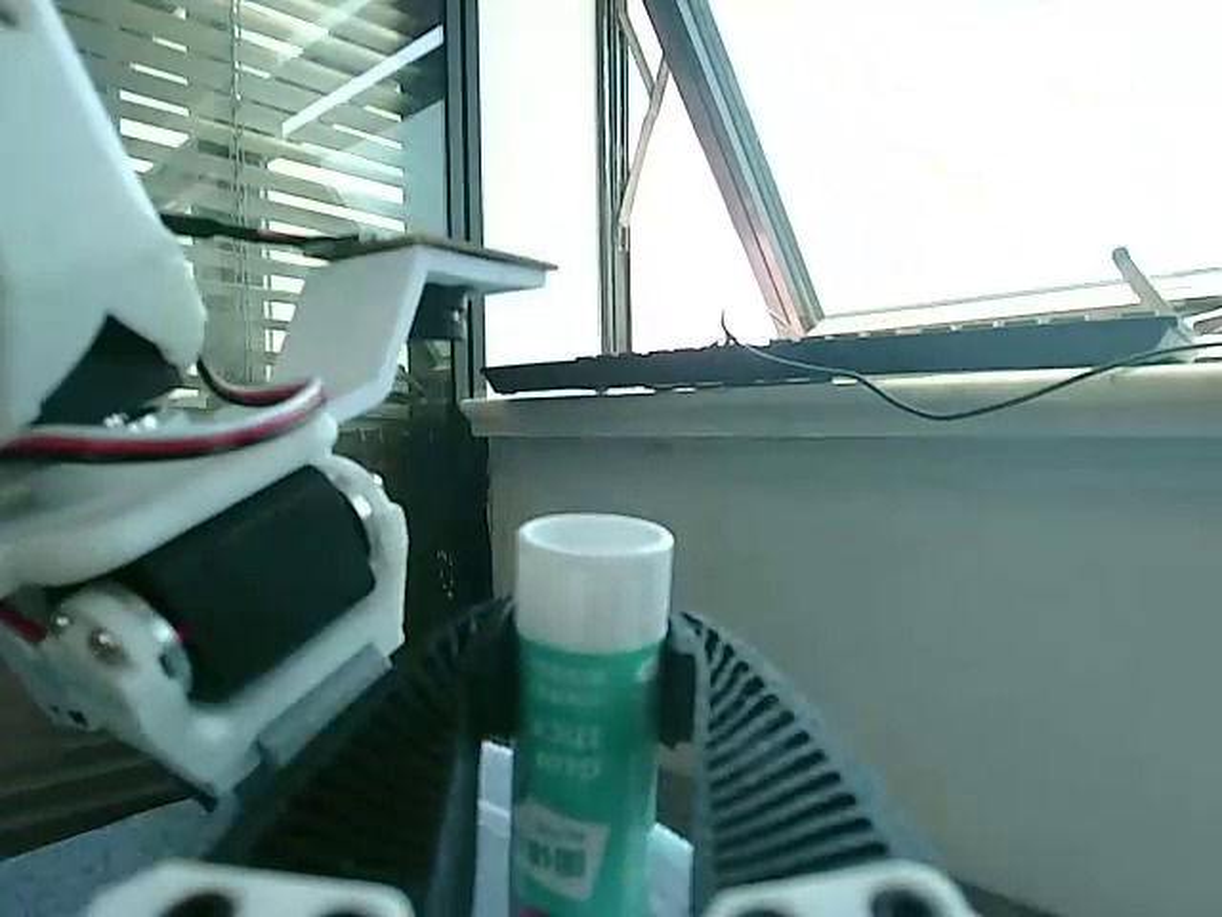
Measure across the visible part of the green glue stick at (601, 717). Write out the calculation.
True size ≈ 1.8 cm
Opposite edges: (519, 714), (655, 719)
Size in pixels = sqrt((655 - 519)^2 + (719 - 714)^2) = 136 px
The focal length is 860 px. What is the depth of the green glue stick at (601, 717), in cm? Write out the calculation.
Distance from the camera = focal length * true size / size in pixels = 860 * 1.8 / 136 = 11.4 cm
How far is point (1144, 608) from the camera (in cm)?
38.2
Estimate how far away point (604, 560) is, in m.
0.112
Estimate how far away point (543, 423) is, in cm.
64.2
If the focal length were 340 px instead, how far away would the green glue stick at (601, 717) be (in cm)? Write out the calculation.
Distance from the camera = focal length * true size / size in pixels = 340 * 1.8 / 136 = 4.5 cm
